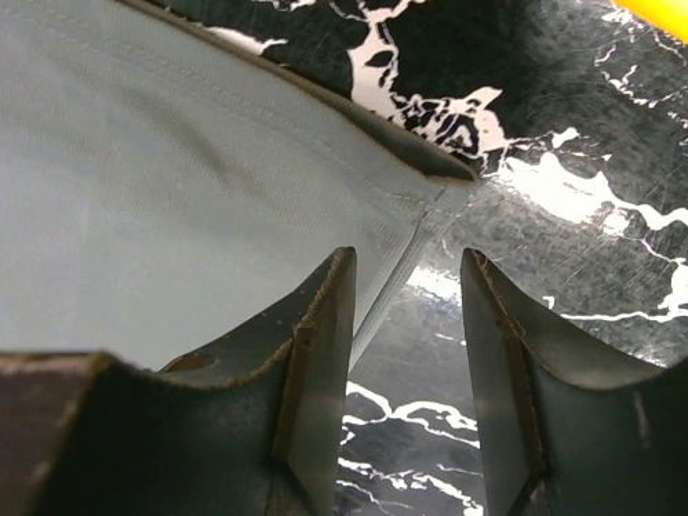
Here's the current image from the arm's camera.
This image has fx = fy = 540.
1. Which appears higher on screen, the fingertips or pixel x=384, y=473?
the fingertips
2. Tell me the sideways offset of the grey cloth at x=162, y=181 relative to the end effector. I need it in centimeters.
left 8.3
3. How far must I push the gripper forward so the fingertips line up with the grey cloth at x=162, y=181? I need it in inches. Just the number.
1.5
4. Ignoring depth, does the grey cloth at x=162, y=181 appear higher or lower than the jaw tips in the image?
higher
